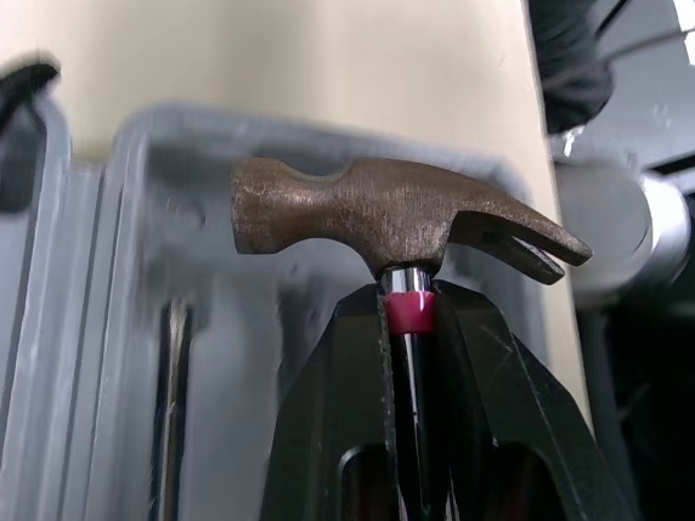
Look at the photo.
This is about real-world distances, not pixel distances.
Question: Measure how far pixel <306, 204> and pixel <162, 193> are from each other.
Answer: Around 4 cm

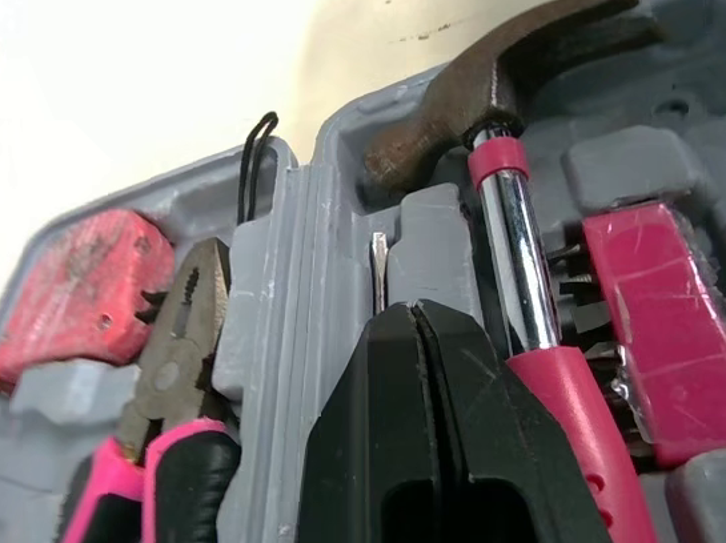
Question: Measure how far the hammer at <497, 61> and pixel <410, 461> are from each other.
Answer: Around 9 cm

